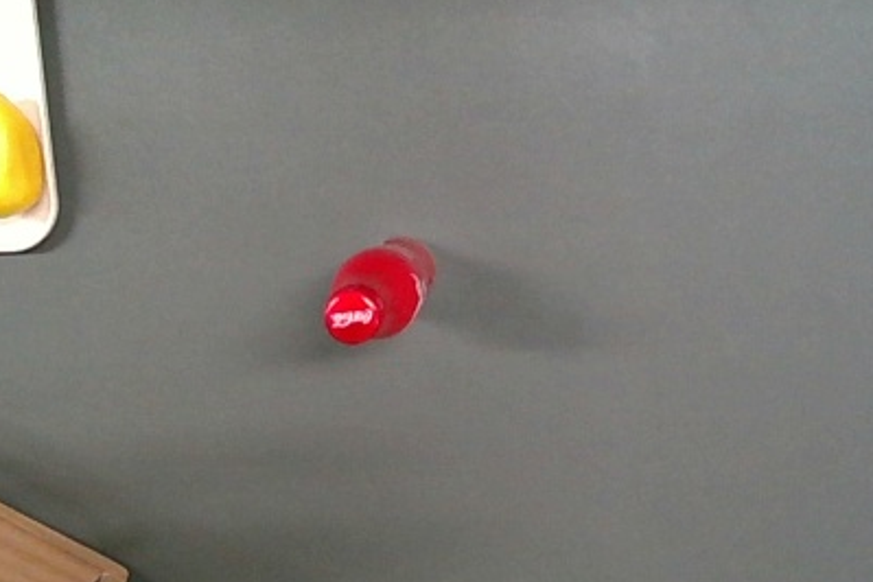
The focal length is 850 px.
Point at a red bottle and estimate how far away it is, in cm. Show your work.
Location: (379, 287)
Endpoints: (337, 272), (419, 309)
Size in the image = sqrt((419 - 337)**2 + (309 - 272)**2) = 90 px
Physical size ~ 4.9 cm
Depth = focal length * physical size / size in the image = 850 * 4.9 / 90 = 46.3 cm
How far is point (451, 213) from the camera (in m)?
0.59
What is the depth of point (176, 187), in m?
0.59
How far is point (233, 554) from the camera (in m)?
0.64
